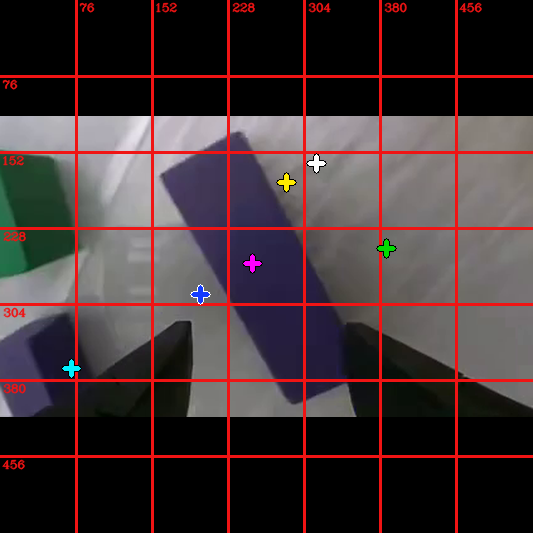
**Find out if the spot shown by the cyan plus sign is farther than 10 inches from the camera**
no

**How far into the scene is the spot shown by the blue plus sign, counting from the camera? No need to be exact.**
5 inches

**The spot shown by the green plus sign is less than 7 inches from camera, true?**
yes

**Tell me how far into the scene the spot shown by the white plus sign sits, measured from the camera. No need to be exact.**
5 inches

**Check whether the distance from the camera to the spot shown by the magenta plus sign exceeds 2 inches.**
yes

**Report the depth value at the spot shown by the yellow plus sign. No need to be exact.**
5 inches

